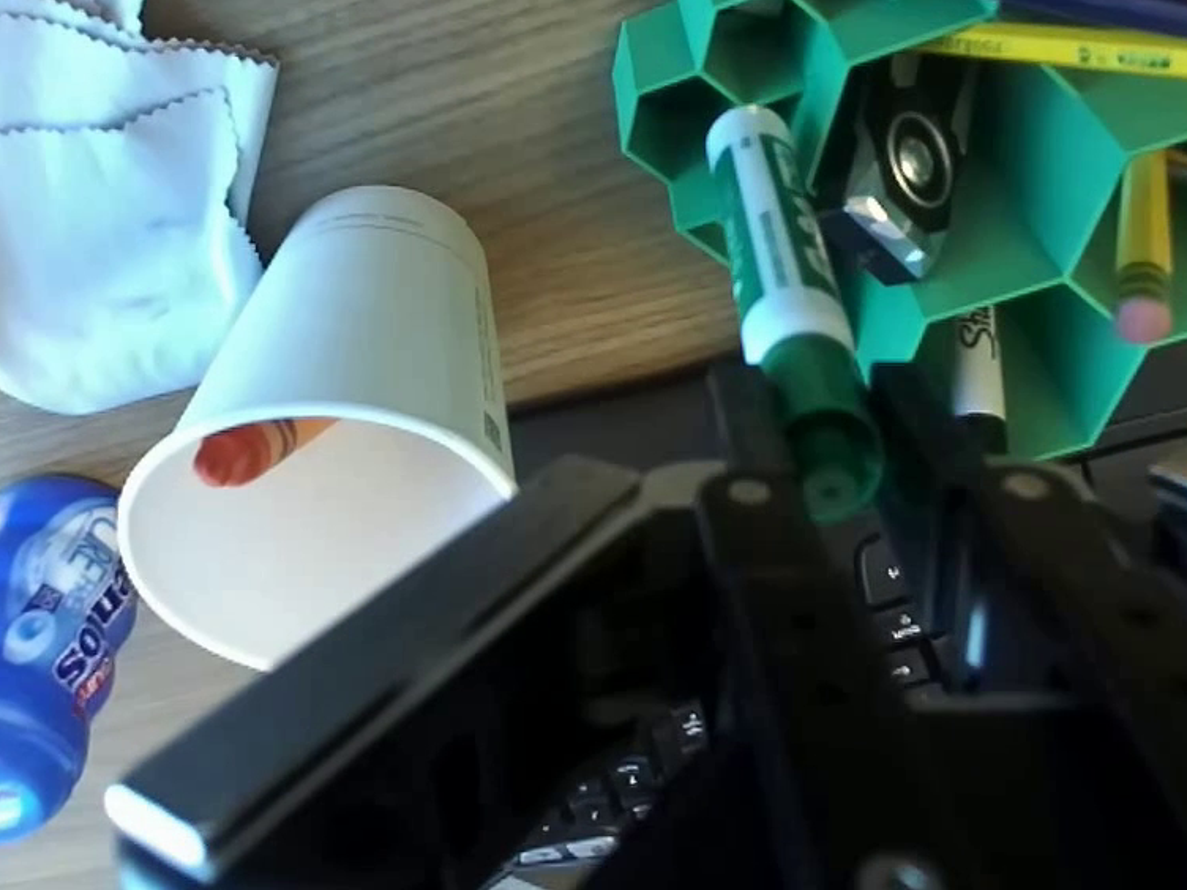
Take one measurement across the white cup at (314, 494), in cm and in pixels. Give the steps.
True size ≈ 12.2 cm
Endpoints: (212, 651), (479, 243)
Size in the image = √((479 - 212)² + (651 - 243)²) = 488 px
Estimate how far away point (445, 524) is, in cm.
25.5
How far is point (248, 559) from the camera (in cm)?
26.2
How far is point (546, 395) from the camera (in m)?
0.359
